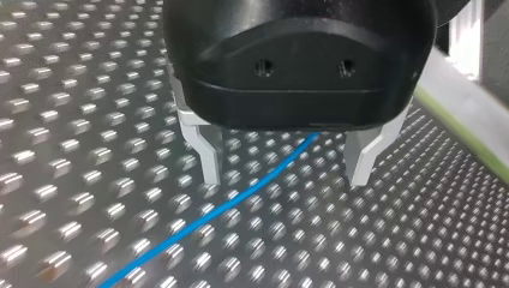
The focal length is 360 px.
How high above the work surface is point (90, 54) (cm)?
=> 0.0cm
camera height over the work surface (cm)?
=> 14.2cm
